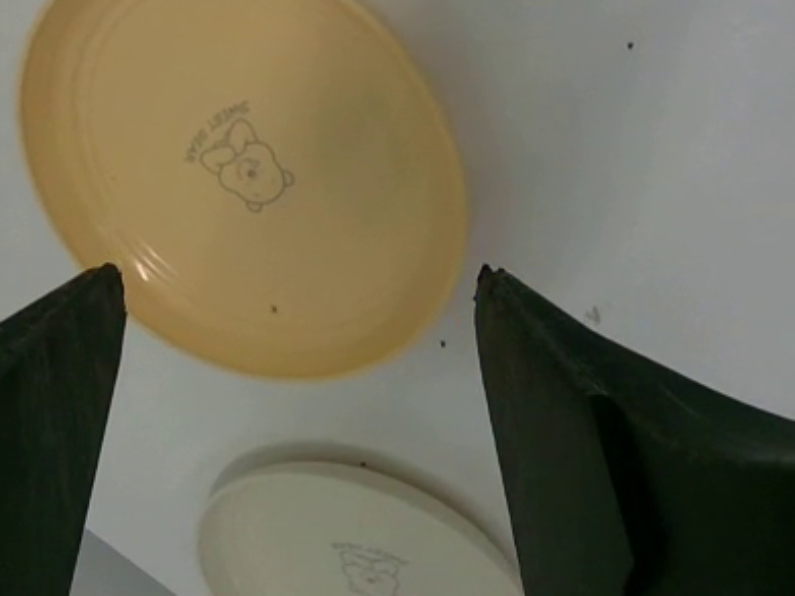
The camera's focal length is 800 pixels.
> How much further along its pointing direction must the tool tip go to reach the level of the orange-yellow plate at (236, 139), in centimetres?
approximately 15.1 centimetres
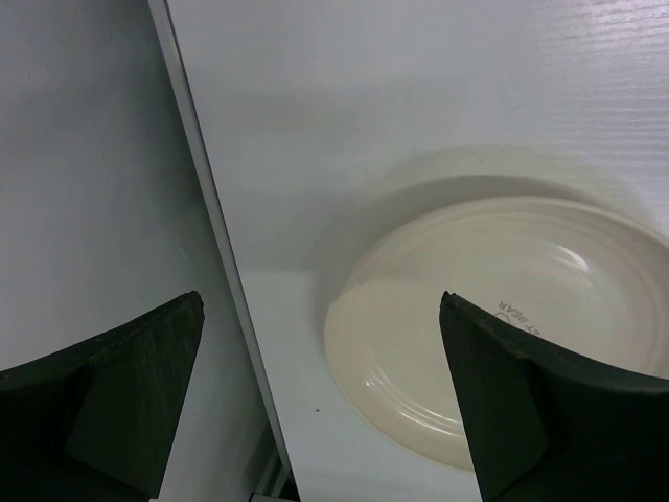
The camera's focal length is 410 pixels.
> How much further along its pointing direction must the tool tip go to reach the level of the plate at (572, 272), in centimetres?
approximately 4.3 centimetres
